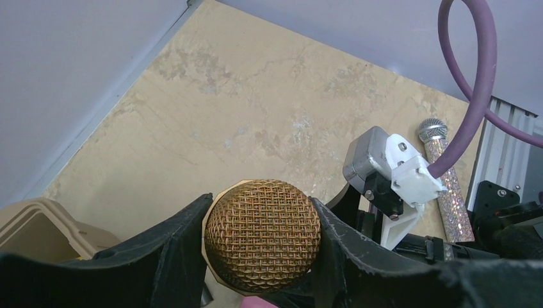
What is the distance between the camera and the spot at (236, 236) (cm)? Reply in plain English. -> 10.6 centimeters.
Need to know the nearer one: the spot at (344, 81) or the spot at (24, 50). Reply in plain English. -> the spot at (24, 50)
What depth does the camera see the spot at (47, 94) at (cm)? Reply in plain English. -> About 45.8 centimeters.
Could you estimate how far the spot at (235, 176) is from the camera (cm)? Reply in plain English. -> It's about 51.6 centimeters away.
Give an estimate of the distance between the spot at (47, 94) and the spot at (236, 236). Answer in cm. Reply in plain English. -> roughly 52.8 centimeters
